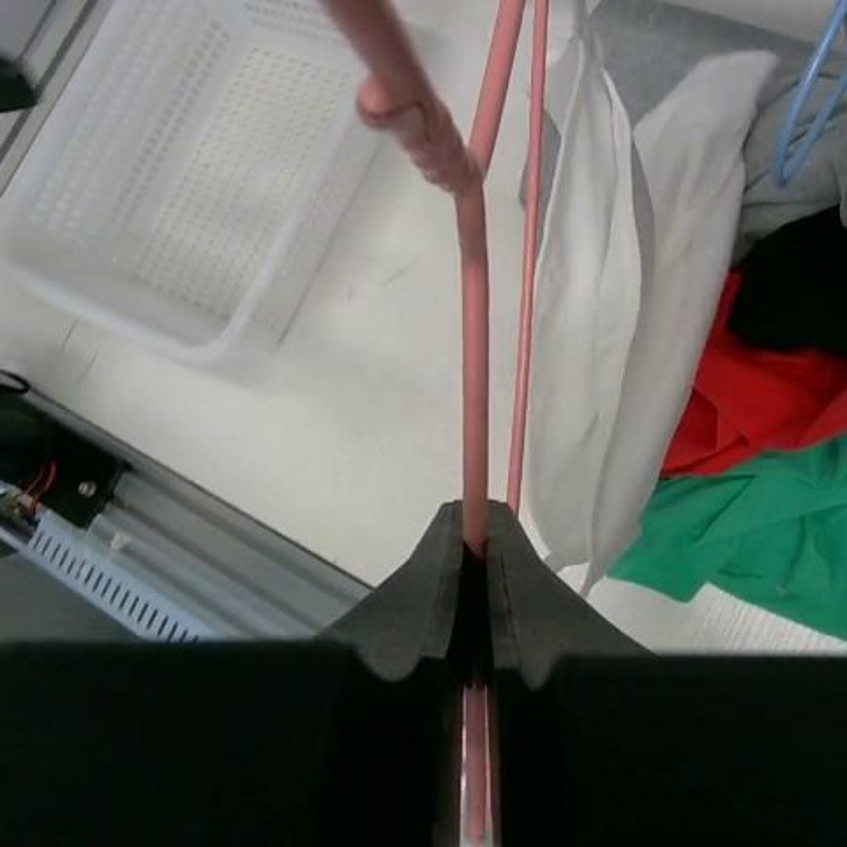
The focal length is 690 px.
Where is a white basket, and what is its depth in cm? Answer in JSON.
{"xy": [175, 202], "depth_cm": 64.7}
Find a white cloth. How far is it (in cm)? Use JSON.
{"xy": [634, 256], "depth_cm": 27.4}
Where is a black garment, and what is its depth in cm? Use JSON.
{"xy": [826, 286], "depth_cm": 38.6}
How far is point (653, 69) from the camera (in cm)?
56.0
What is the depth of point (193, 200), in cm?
64.2
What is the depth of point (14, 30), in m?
0.722
